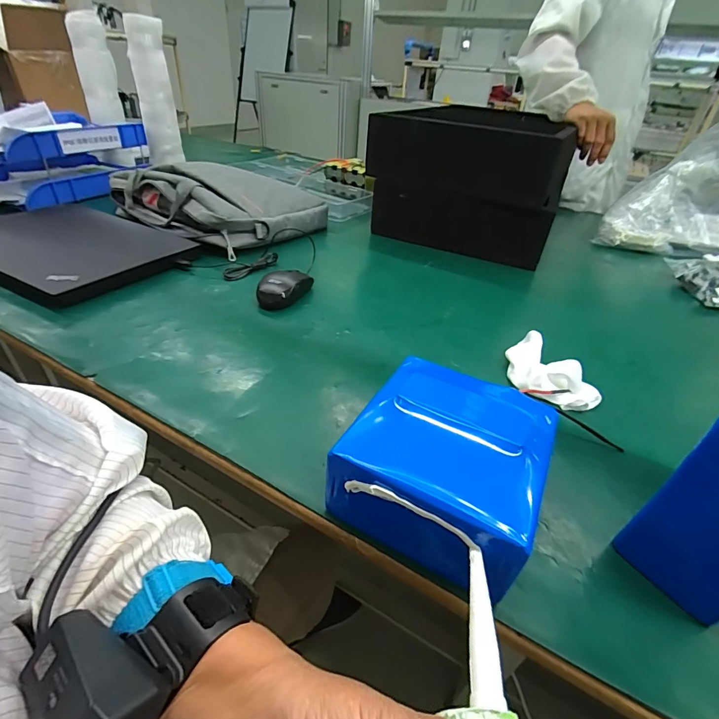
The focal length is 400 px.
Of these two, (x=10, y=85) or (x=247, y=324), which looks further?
(x=10, y=85)

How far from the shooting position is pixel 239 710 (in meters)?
0.182

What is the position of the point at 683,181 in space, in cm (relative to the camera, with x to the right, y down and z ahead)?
(71.9, -39.5, 88.1)

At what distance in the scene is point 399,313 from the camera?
0.631m

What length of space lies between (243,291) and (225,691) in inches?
20.89

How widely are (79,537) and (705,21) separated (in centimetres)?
231.0

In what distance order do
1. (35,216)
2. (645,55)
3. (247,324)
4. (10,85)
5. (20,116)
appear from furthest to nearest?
1. (10,85)
2. (645,55)
3. (20,116)
4. (35,216)
5. (247,324)

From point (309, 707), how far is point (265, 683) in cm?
2.7

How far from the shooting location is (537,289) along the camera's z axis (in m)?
0.735

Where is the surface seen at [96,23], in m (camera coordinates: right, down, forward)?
(-0.612, -0.781, 0.924)

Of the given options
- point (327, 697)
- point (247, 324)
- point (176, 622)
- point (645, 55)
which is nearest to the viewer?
point (327, 697)

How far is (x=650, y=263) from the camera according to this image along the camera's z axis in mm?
892

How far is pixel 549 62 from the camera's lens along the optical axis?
3.060 feet

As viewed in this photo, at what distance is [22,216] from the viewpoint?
0.729 m

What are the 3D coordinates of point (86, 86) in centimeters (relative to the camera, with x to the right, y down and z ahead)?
(-71.9, -71.9, 104.3)

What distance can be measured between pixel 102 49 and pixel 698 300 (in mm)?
1426

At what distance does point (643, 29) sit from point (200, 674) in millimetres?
1511

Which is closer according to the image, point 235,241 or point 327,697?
point 327,697

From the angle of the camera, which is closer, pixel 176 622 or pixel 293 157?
pixel 176 622

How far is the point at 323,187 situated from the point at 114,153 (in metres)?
0.586

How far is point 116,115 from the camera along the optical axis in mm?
1098

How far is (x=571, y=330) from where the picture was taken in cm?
61.6

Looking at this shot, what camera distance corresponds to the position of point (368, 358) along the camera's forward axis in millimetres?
562
